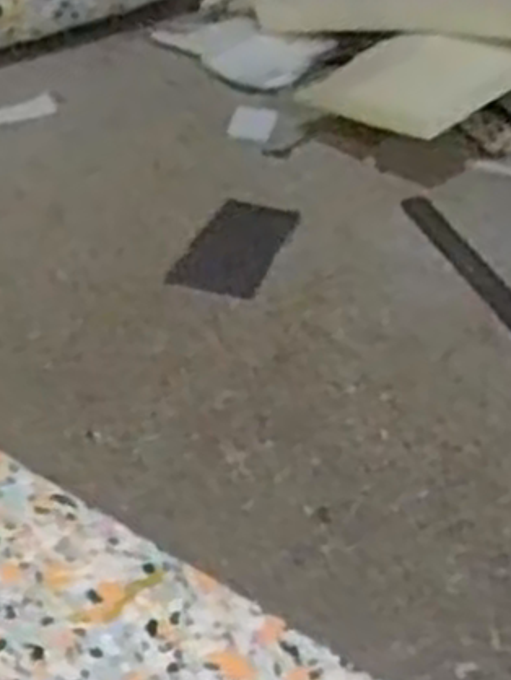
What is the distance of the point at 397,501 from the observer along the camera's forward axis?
114.5 centimetres

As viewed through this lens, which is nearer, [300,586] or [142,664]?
[142,664]

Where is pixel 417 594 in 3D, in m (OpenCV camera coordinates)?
(0.141, 0.222, 1.052)

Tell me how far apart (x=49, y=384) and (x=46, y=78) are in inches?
25.68

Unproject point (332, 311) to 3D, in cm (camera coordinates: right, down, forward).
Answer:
(8.5, -3.0, 137.6)

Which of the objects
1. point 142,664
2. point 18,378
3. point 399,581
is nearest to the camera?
point 142,664

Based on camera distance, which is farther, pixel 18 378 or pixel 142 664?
pixel 18 378

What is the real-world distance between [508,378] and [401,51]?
575 mm

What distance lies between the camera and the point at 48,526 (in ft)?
3.426

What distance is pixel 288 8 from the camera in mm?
1770

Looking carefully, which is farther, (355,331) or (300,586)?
(355,331)

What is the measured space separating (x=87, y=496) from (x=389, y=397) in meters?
0.339

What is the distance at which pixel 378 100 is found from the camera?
162.7cm

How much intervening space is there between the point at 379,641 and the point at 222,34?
109.0 cm

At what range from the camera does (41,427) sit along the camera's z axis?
1.202 metres

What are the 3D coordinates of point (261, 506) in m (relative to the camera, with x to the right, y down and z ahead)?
(0.006, 0.156, 1.129)

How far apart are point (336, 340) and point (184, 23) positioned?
2.464 ft

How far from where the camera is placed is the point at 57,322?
4.380 ft

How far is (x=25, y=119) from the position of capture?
66.42 inches

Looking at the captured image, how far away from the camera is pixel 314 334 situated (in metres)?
1.346

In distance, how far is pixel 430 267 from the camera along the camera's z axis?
143.7cm

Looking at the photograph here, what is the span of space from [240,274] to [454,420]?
1.028 feet

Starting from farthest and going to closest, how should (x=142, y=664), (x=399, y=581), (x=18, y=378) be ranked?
(x=18, y=378), (x=399, y=581), (x=142, y=664)
